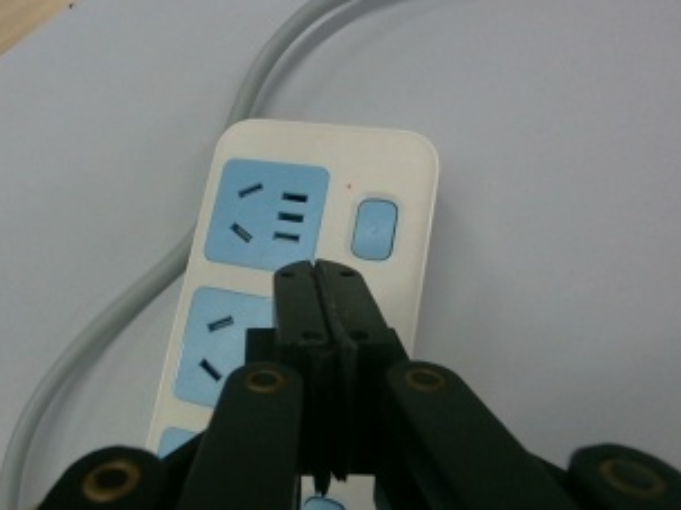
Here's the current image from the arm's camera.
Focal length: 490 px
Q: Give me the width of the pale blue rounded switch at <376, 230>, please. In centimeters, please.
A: 1.1 cm.
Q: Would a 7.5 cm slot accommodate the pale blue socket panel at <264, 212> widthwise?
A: Yes.
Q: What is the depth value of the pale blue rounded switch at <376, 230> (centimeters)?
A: 14.1 cm.
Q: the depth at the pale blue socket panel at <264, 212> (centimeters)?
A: 15.0 cm.
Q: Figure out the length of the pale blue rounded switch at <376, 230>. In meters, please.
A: 0.018 m.
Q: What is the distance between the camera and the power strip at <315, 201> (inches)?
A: 5.8 in.
